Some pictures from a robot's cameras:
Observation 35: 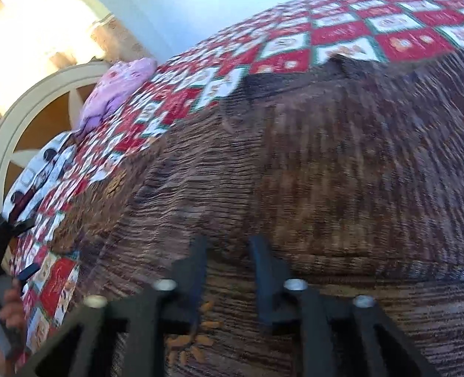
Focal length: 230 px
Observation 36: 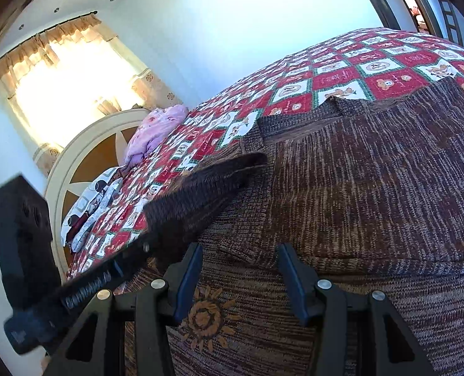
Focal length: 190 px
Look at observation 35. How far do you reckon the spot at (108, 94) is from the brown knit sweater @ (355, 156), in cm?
121.6
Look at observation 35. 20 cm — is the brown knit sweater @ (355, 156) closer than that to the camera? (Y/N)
Y
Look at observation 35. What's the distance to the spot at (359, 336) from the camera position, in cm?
4.8
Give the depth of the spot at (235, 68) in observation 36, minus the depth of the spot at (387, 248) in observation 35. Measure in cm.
171.2
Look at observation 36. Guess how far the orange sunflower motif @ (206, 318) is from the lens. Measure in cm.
9.9
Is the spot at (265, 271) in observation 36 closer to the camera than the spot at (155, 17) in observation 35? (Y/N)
Y
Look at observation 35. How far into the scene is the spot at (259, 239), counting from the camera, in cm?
10.6
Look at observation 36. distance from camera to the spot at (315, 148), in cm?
15.1
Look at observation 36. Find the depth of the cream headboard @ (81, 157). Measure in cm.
103.2
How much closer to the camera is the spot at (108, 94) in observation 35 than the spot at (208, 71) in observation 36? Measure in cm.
91.1
